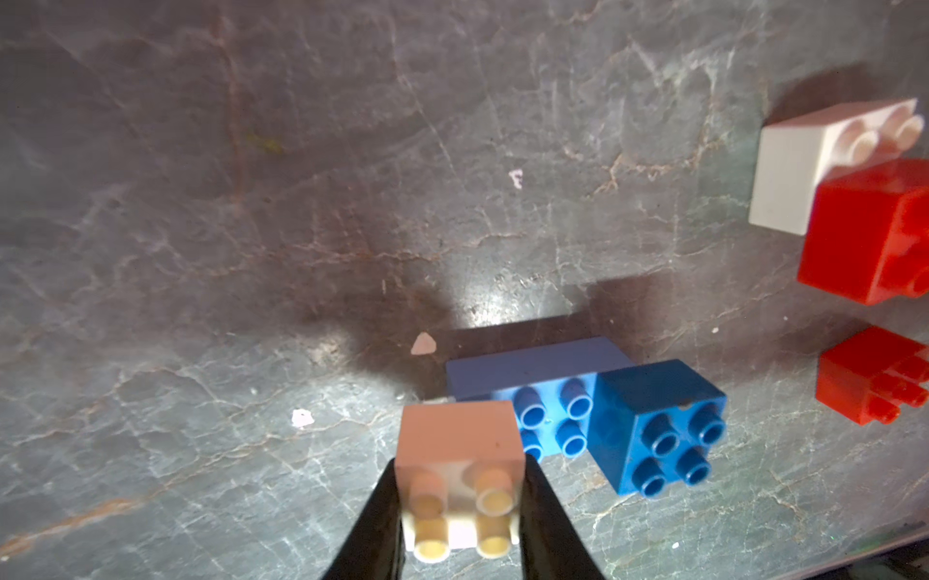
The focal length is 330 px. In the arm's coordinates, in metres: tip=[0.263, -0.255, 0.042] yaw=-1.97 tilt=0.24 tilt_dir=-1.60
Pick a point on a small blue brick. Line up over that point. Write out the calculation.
Small blue brick: pixel (657, 426)
Where the gripper would land: (461, 473)
Gap right in the image: about 0.056 m
Gap up in the image: about 0.013 m
Image right, in the arm's axes = (cos(yaw), sin(yaw)) = (cos(-1.97), sin(-1.97)) = (-0.389, -0.921)
Image up, in the arm's axes = (-sin(yaw), cos(yaw)) = (0.921, -0.389)
Move = gap right * image right + gap up * image up = 0.056 * (-0.389, -0.921) + 0.013 * (0.921, -0.389) = (-0.010, -0.057) m
Goal = tip + move = (0.263, -0.255) + (-0.010, -0.057) = (0.253, -0.312) m
Length of the move = sqrt((-0.010)^2 + (-0.057)^2) = 0.058 m
Lined up to begin with (within 0.02 m)? 0.058 >= 0.02, so no
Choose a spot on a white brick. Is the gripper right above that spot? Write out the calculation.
White brick: pixel (457, 446)
Where the gripper would land: (461, 473)
Gap right in the image: about -0.003 m
Gap up in the image: about 0.016 m
Image right, in the arm's axes = (cos(yaw), sin(yaw)) = (cos(-1.97), sin(-1.97)) = (-0.389, -0.921)
Image up, in the arm's axes = (-sin(yaw), cos(yaw)) = (0.921, -0.389)
Move = gap right * image right + gap up * image up = -0.003 * (-0.389, -0.921) + 0.016 * (0.921, -0.389) = (0.016, -0.003) m
Goal = tip + move = (0.263, -0.255) + (0.016, -0.003) = (0.279, -0.258) m
Length of the move = sqrt(0.016^2 + (-0.003)^2) = 0.016 m
Lined up (within 0.02 m)? 0.016 < 0.02, so yes
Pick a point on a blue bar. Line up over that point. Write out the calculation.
Blue bar: pixel (548, 403)
Where the gripper would land: (461, 473)
Gap right in the image: about 0.032 m
Gap up in the image: about 0.008 m
Image right, in the arm's axes = (cos(yaw), sin(yaw)) = (cos(-1.97), sin(-1.97)) = (-0.389, -0.921)
Image up, in the arm's axes = (-sin(yaw), cos(yaw)) = (0.921, -0.389)
Move = gap right * image right + gap up * image up = 0.032 * (-0.389, -0.921) + 0.008 * (0.921, -0.389) = (-0.005, -0.033) m
Goal = tip + move = (0.263, -0.255) + (-0.005, -0.033) = (0.258, -0.288) m
Length of the move = sqrt((-0.005)^2 + (-0.033)^2) = 0.033 m
Lined up to begin with (within 0.02 m)? 0.033 >= 0.02, so no
